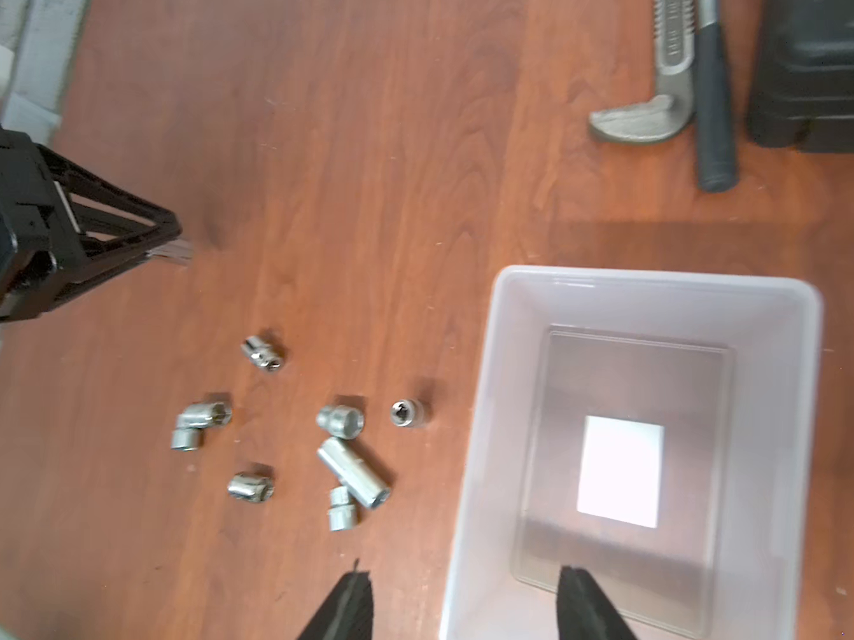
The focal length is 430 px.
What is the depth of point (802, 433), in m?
0.13
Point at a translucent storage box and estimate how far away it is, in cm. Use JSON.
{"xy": [638, 454], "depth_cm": 21.1}
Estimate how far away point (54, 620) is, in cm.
35.3
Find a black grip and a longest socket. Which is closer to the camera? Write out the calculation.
Black grip: at (714, 118), depth ≈ 21.5 cm
Longest socket: at (371, 492), depth ≈ 25.1 cm
Compare the depths: 21.5 < 25.1
Answer: black grip
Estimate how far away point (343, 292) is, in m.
0.30
